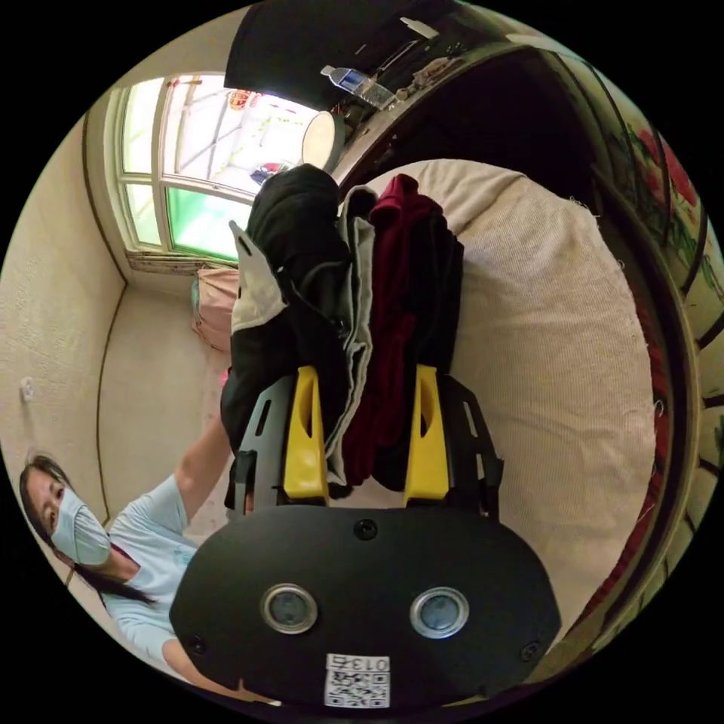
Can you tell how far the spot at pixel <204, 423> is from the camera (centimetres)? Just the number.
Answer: 209.1
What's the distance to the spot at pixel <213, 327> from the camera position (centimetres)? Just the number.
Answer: 194.5
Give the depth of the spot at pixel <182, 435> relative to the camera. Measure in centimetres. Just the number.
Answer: 191.6
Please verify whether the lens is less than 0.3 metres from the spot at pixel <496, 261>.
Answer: Yes
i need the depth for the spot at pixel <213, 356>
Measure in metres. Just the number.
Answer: 2.280
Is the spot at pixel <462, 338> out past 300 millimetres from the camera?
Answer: No
